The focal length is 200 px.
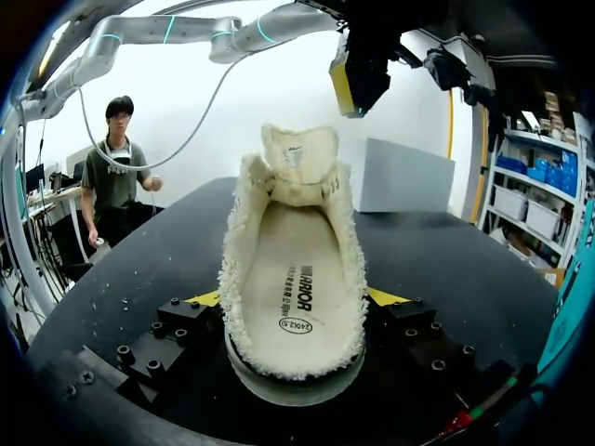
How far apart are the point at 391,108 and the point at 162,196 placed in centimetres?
184.6

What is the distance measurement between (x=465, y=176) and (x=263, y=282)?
7.257ft

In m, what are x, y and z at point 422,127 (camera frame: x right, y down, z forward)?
(0.871, -0.659, 1.072)

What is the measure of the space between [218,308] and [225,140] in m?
1.32

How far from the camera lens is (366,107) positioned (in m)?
0.12

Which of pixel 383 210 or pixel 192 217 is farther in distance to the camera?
pixel 383 210

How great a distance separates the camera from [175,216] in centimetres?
29.5

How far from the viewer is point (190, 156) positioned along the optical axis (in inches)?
47.64

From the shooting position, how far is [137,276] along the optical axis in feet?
0.45

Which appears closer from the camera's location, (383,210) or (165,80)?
(383,210)

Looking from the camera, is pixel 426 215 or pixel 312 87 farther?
pixel 312 87

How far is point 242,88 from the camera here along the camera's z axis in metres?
1.02

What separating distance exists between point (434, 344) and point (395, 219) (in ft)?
1.03

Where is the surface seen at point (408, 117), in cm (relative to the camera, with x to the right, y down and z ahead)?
(75.1, -71.0, 105.8)

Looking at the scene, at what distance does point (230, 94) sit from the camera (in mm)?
1035

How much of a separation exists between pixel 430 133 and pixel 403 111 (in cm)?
26.3

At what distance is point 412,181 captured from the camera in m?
0.36

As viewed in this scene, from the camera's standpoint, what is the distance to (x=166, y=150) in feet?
3.86

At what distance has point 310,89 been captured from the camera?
1.02m

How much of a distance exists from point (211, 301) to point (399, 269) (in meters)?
0.18

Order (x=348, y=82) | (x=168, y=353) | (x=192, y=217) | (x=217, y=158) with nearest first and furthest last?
(x=168, y=353), (x=348, y=82), (x=192, y=217), (x=217, y=158)

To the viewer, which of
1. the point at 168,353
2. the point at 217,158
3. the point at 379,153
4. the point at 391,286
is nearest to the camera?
the point at 168,353

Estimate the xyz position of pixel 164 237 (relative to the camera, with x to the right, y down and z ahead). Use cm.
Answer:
(-18.2, 2.2, 22.0)
